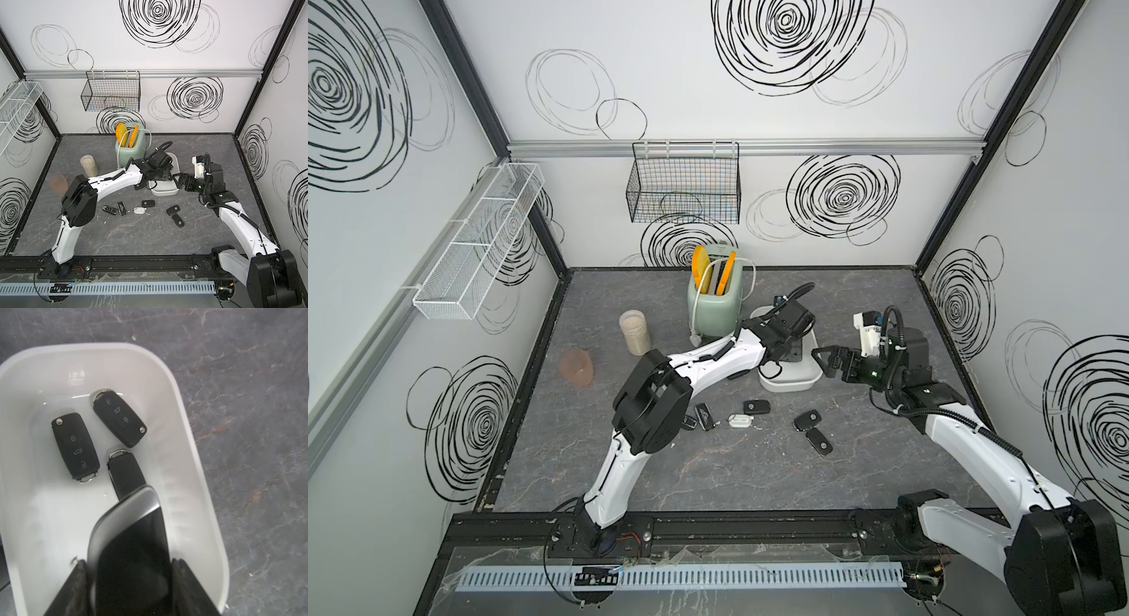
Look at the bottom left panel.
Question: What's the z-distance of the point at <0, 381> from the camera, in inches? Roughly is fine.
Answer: 5

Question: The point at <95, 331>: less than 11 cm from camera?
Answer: No

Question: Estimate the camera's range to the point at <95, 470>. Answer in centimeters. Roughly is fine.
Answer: 20

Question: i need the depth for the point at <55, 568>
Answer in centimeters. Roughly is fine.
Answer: 18

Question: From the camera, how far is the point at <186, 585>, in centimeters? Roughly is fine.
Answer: 8

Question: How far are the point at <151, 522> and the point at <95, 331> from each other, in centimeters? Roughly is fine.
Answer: 25

